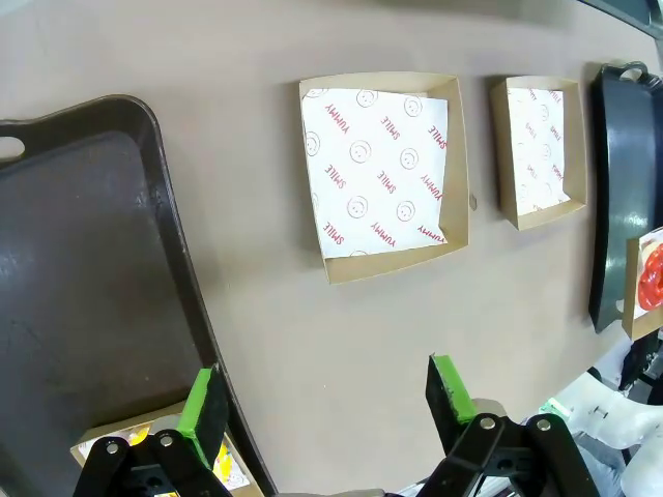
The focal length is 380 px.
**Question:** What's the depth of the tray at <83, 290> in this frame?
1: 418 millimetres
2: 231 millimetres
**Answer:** 2: 231 millimetres

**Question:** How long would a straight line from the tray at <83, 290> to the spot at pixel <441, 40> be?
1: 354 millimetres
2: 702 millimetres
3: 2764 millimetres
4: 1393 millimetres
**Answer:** 1: 354 millimetres

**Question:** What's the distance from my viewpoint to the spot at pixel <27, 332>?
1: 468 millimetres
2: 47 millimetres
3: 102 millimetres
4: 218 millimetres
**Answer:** 4: 218 millimetres

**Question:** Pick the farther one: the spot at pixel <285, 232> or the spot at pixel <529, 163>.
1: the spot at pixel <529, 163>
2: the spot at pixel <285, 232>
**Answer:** 1: the spot at pixel <529, 163>

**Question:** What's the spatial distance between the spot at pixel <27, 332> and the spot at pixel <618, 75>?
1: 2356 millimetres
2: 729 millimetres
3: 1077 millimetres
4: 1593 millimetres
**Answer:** 2: 729 millimetres

